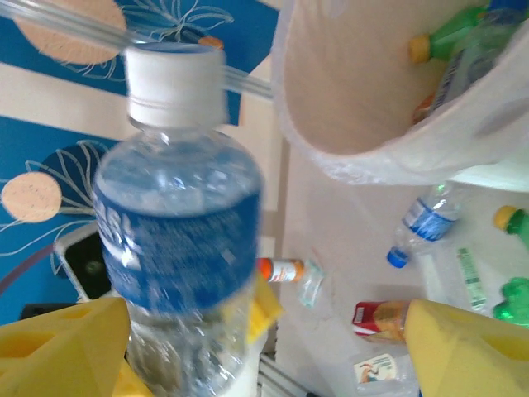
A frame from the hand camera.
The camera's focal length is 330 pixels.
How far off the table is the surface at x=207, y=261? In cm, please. 41.6cm
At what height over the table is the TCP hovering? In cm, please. 40.3cm
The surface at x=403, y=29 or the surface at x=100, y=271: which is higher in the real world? The surface at x=100, y=271
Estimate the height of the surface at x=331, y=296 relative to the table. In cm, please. 0.0cm
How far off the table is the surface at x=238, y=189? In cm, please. 41.1cm
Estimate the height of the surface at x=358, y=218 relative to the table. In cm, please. 0.0cm
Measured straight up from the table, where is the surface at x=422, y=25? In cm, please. 14.1cm
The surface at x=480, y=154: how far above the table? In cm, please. 25.1cm
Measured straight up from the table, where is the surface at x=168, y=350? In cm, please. 41.7cm
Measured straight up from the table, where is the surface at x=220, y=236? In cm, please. 41.4cm
